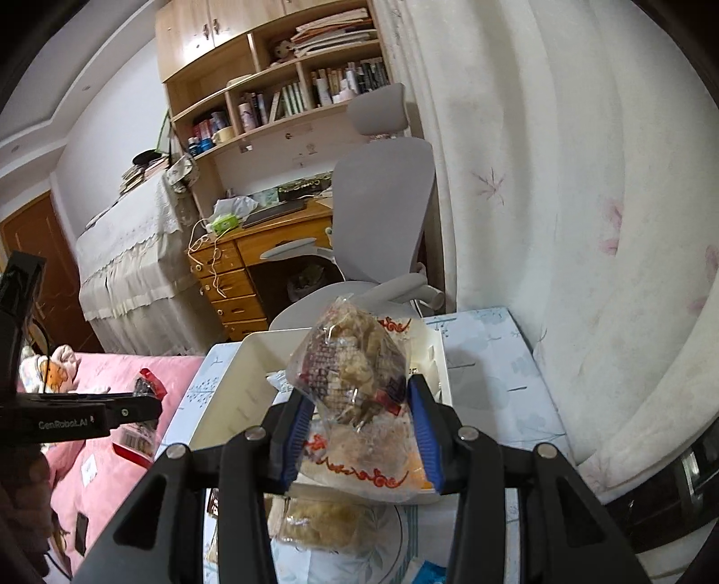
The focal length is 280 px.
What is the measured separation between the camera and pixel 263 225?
1.122 metres

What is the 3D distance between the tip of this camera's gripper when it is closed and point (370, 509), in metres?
0.229

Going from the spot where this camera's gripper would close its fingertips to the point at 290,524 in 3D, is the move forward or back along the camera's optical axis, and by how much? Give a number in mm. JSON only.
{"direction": "forward", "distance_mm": 95}

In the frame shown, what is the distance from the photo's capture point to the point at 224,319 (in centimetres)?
144.7

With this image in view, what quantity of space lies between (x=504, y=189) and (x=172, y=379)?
94.5 cm

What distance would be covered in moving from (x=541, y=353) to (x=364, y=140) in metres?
1.397

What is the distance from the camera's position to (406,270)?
0.730 m

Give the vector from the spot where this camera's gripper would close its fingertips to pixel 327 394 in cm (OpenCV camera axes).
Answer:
(-1.3, -0.4, -2.8)

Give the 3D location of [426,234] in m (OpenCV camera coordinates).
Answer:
(0.180, -0.203, 0.712)

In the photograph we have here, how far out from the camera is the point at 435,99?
30.6 cm

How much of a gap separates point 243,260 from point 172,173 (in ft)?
2.234

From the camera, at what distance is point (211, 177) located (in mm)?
1373

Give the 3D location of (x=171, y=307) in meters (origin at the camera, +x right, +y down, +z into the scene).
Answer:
(-1.068, -0.010, 1.291)

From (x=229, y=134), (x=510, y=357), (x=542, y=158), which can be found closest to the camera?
(x=542, y=158)

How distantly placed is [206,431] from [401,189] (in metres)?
0.706

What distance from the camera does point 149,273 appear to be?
1.191 m

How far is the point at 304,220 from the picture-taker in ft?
3.537

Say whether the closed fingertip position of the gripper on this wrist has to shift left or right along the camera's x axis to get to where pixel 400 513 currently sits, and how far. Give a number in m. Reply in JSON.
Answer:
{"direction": "right", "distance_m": 0.044}

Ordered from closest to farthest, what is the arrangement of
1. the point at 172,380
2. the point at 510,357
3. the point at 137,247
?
the point at 510,357 < the point at 172,380 < the point at 137,247

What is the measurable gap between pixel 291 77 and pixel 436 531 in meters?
1.683

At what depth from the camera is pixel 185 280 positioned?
1300 millimetres

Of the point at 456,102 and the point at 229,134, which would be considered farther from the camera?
the point at 229,134

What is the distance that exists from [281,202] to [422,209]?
3.404 feet

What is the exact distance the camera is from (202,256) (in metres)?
1.195

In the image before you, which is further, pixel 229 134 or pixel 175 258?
pixel 175 258

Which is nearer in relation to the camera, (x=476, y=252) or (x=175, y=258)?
(x=476, y=252)

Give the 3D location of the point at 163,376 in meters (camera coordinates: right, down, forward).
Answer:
(-0.635, 0.218, 0.703)
